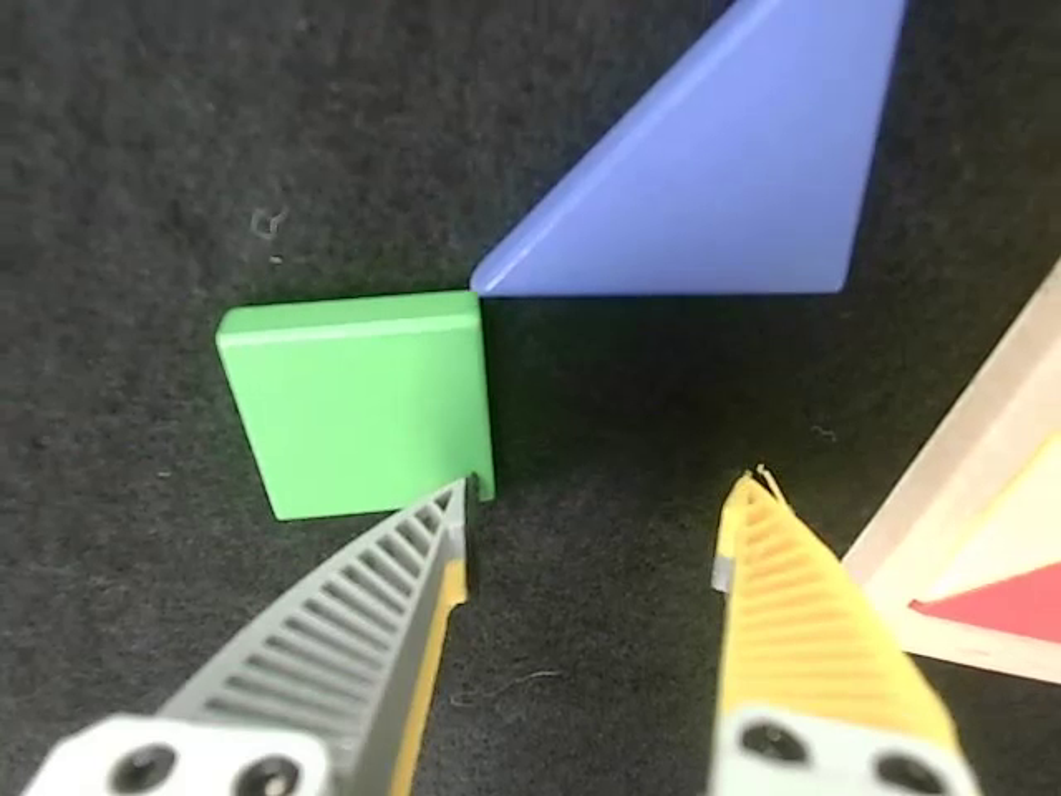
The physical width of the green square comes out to 3.5 cm.
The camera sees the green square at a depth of 10.7 cm.
